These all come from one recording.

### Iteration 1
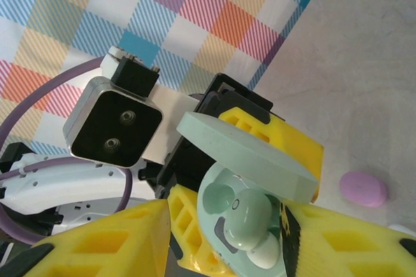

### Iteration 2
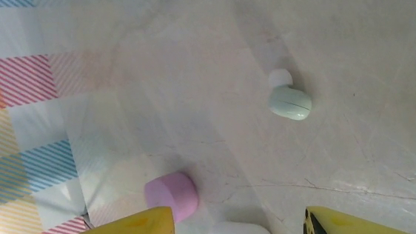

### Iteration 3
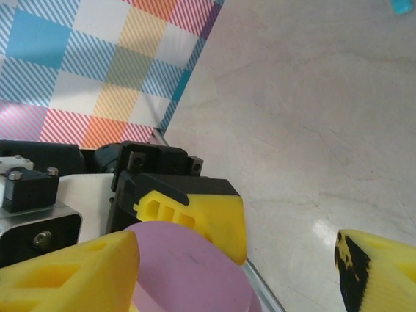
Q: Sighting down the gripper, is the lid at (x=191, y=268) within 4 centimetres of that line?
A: yes
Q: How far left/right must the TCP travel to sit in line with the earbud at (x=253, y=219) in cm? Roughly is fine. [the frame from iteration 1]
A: 1 centimetre to the right
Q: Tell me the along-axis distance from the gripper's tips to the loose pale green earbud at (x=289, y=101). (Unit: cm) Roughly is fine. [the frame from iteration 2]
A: 6 centimetres
